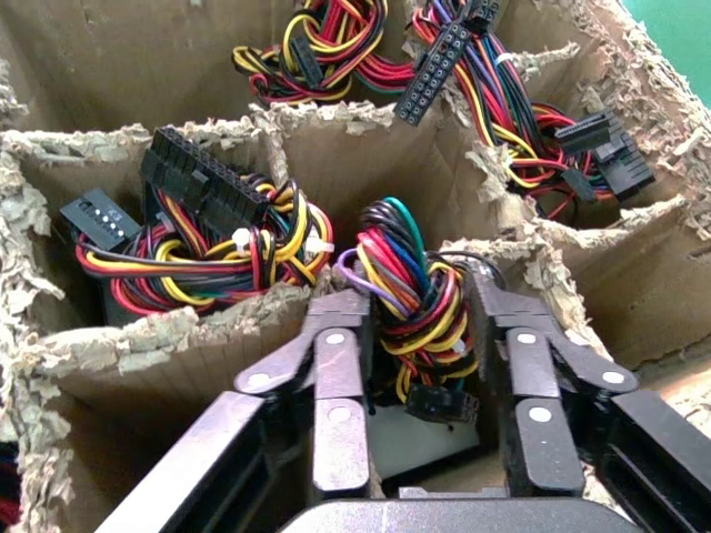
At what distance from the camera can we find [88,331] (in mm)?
154

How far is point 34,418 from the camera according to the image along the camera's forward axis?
0.461 feet

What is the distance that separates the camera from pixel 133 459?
19.1cm

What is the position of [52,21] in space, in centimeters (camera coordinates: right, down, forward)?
(-13.2, -10.7, 22.0)

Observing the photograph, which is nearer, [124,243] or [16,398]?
[16,398]

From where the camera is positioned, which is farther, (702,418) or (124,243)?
(124,243)

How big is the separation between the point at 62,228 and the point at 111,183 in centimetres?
2.5

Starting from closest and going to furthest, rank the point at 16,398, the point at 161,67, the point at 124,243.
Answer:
the point at 16,398, the point at 124,243, the point at 161,67

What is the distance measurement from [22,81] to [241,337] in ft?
0.467

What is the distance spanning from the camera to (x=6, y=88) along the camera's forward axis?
18.5 centimetres

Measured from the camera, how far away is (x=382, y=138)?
0.220 metres

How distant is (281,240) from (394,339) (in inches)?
2.22

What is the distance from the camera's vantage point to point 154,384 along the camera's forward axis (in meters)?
0.170

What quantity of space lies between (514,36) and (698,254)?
16.9cm

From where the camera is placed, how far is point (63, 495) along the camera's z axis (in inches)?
5.32

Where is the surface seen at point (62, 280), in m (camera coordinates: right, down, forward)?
(-0.107, 0.005, 0.184)

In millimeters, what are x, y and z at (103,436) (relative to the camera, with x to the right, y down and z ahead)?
(-87, 59, 172)

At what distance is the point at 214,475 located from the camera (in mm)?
77

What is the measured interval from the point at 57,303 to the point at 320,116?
0.120m

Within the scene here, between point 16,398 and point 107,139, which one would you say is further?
point 107,139

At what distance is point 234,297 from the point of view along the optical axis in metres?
0.172

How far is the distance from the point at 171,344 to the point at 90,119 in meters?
0.168

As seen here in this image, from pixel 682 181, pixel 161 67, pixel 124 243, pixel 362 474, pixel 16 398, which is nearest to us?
pixel 362 474
